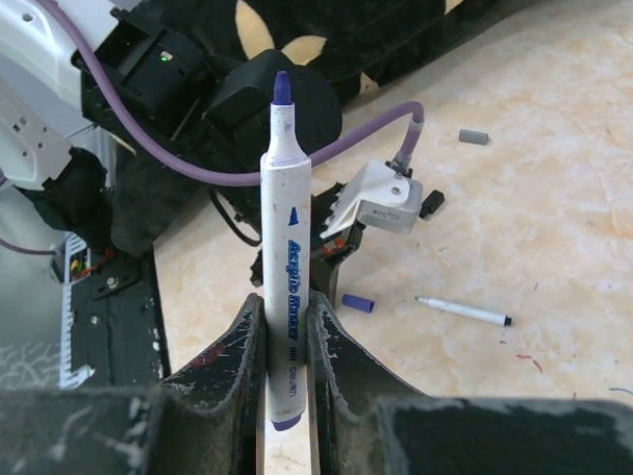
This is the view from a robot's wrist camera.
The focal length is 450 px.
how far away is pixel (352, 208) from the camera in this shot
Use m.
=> 0.333 m
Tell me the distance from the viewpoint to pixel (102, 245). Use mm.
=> 576 mm
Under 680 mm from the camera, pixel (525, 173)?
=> yes
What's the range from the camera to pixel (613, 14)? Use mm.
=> 566 mm
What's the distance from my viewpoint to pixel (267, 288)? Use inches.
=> 4.8 in
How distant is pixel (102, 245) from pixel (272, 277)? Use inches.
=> 20.8 in
